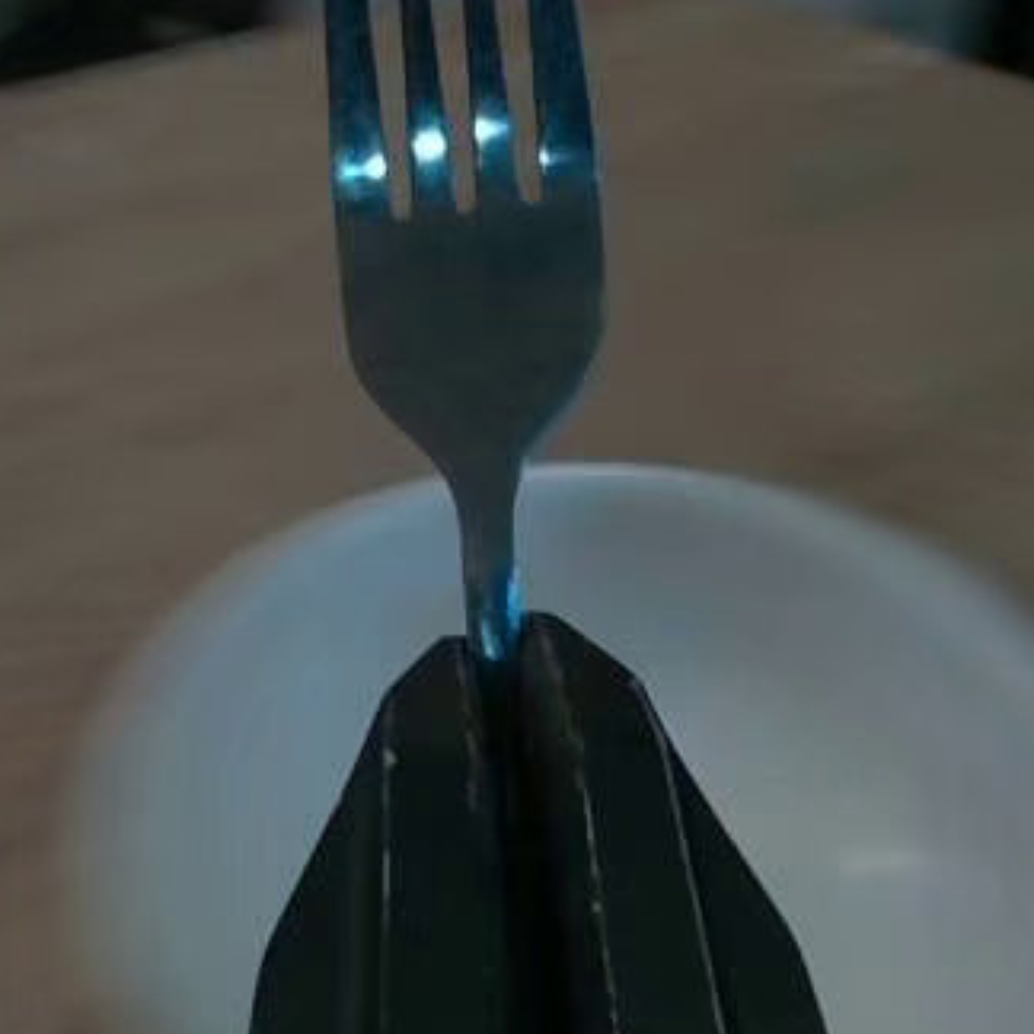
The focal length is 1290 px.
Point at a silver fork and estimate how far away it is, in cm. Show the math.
Location: (467, 301)
Edge pixels: (335, 218), (596, 194)
Size in the image = √((596 − 335)² + (218 − 194)²) = 262 px
Real size ≈ 2.4 cm
Distance = focal length × real size ÷ size in the image = 1290 × 2.4 ÷ 262 = 11.8 cm
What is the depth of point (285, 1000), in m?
0.070
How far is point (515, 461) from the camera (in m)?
0.116
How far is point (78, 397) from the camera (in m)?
0.384
